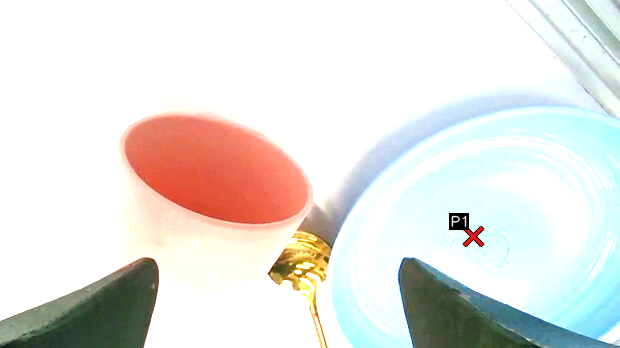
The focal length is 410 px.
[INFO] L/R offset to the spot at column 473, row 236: right 0.12 m
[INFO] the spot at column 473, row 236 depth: 0.25 m
